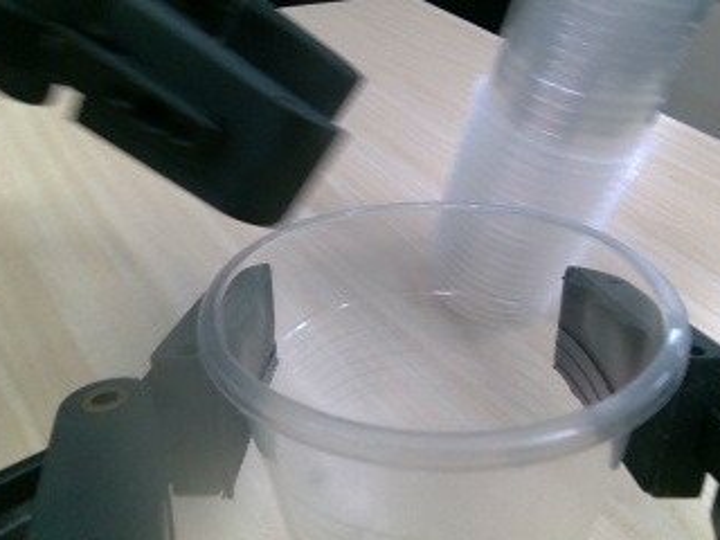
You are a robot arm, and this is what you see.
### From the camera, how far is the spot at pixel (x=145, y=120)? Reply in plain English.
That's 82 millimeters.

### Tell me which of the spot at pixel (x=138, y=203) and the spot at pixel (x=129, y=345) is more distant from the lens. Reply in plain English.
That's the spot at pixel (x=138, y=203).

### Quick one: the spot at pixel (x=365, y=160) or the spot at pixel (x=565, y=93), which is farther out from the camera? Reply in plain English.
It would be the spot at pixel (x=365, y=160).

